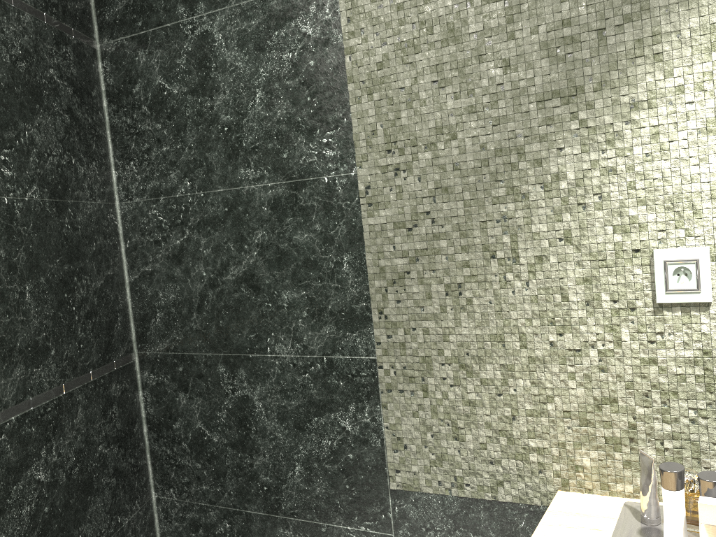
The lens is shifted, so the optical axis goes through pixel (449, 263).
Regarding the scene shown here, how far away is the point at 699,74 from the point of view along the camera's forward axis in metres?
1.38

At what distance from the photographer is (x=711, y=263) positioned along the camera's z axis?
1.41 metres

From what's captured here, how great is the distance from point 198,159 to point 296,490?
1.14 meters

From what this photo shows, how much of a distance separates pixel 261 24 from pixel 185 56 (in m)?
0.33

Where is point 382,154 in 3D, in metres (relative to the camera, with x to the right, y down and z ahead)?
(-0.19, -0.31, 1.74)

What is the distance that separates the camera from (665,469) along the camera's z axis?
1.29 metres

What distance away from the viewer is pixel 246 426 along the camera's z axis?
2.07m

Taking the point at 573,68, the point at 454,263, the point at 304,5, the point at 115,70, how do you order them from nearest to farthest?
the point at 573,68 < the point at 454,263 < the point at 304,5 < the point at 115,70

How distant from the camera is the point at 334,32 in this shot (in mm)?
1767

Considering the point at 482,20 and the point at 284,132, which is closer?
the point at 482,20

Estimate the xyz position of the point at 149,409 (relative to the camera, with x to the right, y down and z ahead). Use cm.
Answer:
(-111, 54, 226)

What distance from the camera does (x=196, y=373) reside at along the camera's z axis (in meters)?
2.14

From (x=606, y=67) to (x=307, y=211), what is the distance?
0.96m

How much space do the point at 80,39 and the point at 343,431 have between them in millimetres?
1586

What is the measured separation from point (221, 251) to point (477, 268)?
92cm

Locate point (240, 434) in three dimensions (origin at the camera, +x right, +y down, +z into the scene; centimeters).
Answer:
(-71, 58, 208)

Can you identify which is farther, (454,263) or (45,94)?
(45,94)

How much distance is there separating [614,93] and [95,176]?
5.67 ft

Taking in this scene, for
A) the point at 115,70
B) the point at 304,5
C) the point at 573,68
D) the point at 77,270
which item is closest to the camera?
the point at 573,68

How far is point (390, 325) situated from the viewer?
1.79 meters

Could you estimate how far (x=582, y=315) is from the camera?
60.8 inches

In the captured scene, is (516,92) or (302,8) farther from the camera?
(302,8)

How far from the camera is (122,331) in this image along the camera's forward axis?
2.18 meters
